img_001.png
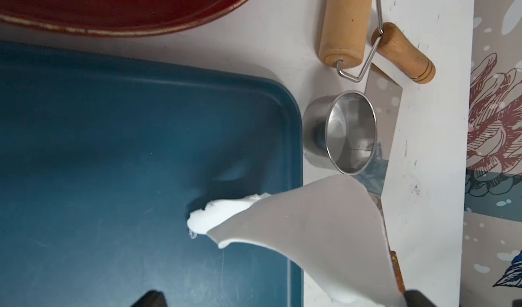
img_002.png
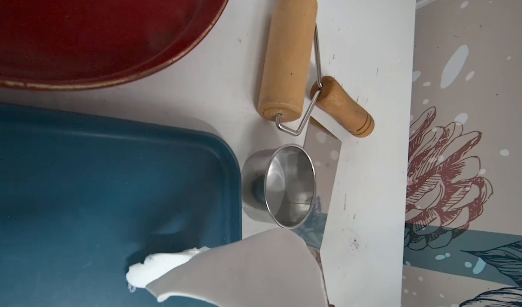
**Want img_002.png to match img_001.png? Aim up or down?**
Down.

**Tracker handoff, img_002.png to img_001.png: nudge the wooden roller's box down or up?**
Up.

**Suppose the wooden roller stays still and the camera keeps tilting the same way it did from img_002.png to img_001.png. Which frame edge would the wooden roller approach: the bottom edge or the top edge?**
The top edge.

